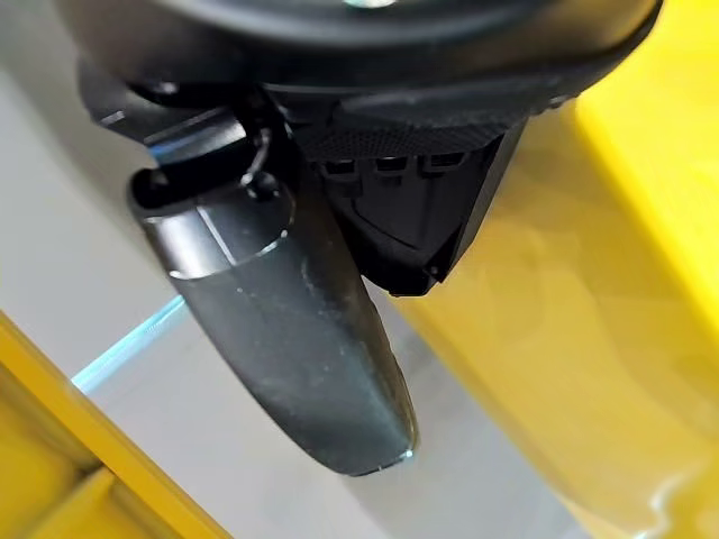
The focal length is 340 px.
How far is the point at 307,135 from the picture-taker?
6.2 cm

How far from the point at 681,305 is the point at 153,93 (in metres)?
0.168

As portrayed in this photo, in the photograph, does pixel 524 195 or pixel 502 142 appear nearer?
pixel 502 142

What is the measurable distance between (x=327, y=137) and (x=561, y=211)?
0.104 metres

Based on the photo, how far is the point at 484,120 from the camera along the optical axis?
60mm

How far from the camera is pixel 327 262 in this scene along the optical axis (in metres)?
0.068

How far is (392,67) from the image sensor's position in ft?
0.161

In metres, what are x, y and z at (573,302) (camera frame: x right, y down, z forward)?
(0.097, 0.010, 0.153)

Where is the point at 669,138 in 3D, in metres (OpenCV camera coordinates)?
(0.104, -0.047, 0.113)

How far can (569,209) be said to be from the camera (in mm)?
125

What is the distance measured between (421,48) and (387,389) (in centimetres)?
7.2

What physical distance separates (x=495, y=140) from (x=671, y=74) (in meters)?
0.066

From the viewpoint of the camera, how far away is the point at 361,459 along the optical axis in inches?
3.85

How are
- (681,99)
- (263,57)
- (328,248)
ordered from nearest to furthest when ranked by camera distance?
(263,57) → (328,248) → (681,99)

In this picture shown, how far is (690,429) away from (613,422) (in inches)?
1.43

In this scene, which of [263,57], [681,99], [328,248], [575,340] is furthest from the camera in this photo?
[575,340]

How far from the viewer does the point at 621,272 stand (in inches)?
5.08

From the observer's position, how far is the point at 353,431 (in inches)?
3.54

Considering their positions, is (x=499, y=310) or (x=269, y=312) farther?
(x=499, y=310)

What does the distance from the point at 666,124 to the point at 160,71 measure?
147mm

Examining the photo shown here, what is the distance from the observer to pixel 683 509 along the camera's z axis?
19.3 cm

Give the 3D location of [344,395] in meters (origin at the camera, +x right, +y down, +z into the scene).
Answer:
(-0.003, 0.028, 0.081)

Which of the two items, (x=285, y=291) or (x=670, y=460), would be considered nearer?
(x=285, y=291)
